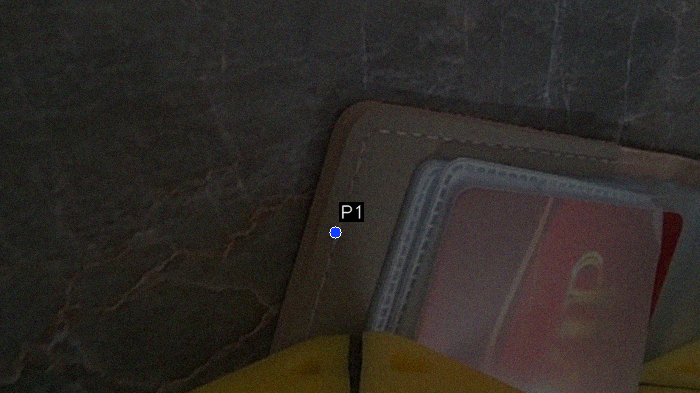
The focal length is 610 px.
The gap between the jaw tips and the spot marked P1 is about one inch.
